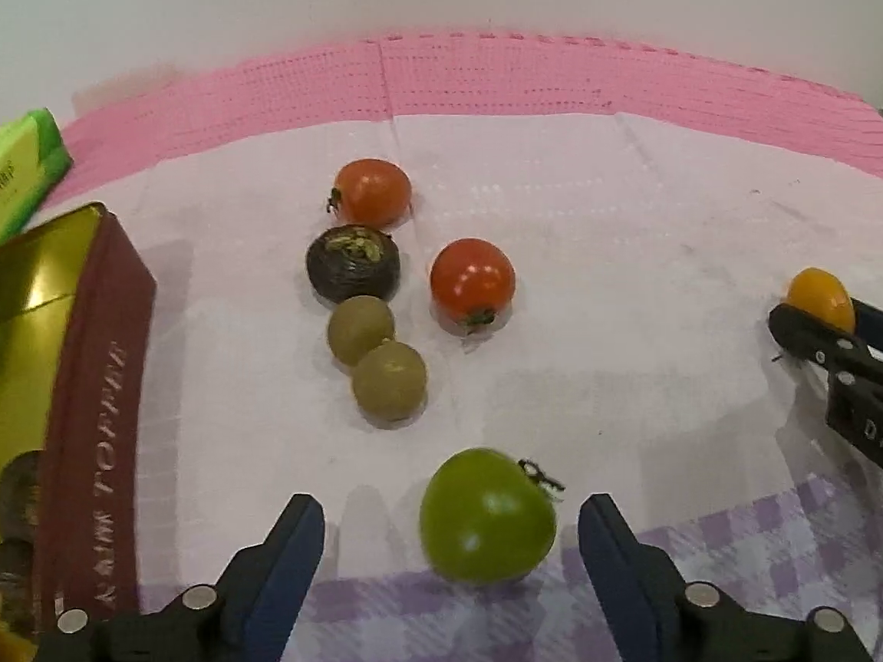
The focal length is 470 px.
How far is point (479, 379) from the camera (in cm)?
16.7
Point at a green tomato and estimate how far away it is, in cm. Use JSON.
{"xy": [484, 521], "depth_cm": 11.2}
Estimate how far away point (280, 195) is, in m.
0.22
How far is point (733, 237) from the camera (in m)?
0.21
